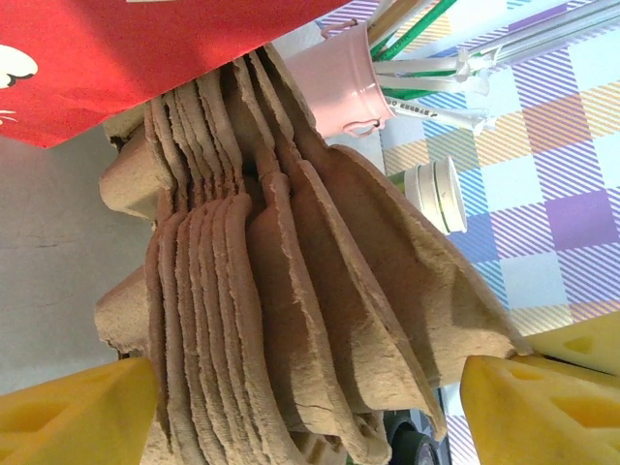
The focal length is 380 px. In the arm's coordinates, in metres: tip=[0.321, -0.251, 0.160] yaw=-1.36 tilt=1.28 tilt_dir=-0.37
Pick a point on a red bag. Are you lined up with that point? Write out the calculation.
Red bag: at (82, 60)
Where the gripper would land if lowered vertically: (307, 377)
Offset right in the picture: about -0.046 m
Offset up in the picture: about 0.102 m
Picture right, in the arm's axes = (cos(yaw), sin(yaw)) = (cos(-1.36), sin(-1.36)) = (0.209, -0.978)
Picture up, in the arm's axes = (-sin(yaw), cos(yaw)) = (0.978, 0.209)
Move = offset right * picture right + offset up * picture up = -0.046 * (0.209, -0.978) + 0.102 * (0.978, 0.209) = (0.090, 0.066) m
Goal = tip + move = (0.321, -0.251) + (0.090, 0.066) = (0.411, -0.185) m
Length of the move = sqrt(0.090^2 + 0.066^2) = 0.112 m
Lined up (within 0.02 m)? 0.112 >= 0.02, so no
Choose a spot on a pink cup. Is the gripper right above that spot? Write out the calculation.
Pink cup: at (332, 72)
Where the gripper would land if lowered vertically: (307, 377)
Offset right in the picture: about 0.132 m
Offset up in the picture: about 0.270 m
Picture right, in the arm's axes = (cos(yaw), sin(yaw)) = (cos(-1.36), sin(-1.36)) = (0.209, -0.978)
Picture up, in the arm's axes = (-sin(yaw), cos(yaw)) = (0.978, 0.209)
Move = offset right * picture right + offset up * picture up = 0.132 * (0.209, -0.978) + 0.270 * (0.978, 0.209) = (0.292, -0.073) m
Goal = tip + move = (0.321, -0.251) + (0.292, -0.073) = (0.613, -0.324) m
Length of the move = sqrt(0.292^2 + (-0.073)^2) = 0.301 m
Lined up (within 0.02 m)? 0.301 >= 0.02, so no
